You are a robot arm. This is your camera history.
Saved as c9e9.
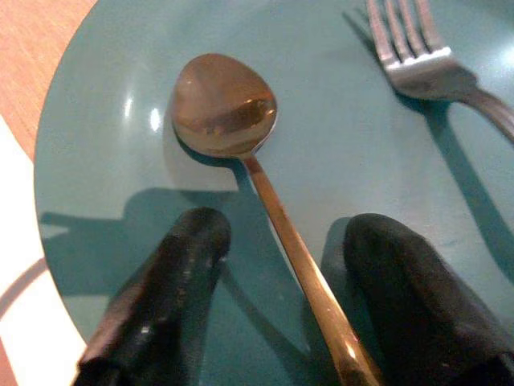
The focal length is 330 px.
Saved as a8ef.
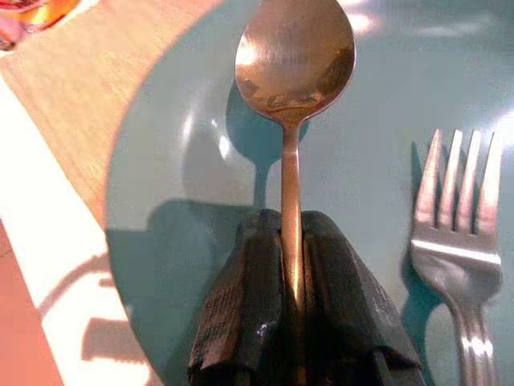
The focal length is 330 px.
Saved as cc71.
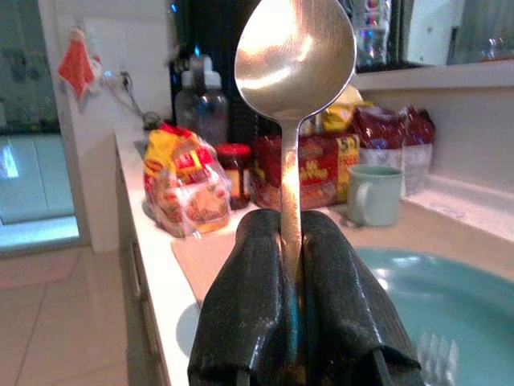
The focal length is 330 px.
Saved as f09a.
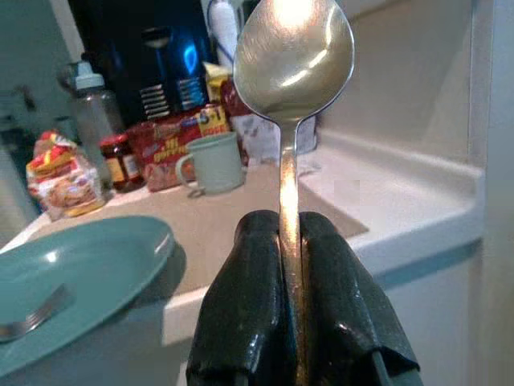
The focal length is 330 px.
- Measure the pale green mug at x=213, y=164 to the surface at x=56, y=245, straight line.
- 22.1cm
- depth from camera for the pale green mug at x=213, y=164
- 47.9cm
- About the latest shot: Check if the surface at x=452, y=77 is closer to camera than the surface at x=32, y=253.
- yes
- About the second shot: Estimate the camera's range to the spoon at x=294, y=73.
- 11.7cm
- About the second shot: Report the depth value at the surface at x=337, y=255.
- 7.2cm
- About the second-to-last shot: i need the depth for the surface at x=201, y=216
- 43.7cm
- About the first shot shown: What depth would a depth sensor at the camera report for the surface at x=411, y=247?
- 7.5cm
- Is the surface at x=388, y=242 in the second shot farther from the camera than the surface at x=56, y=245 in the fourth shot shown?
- no
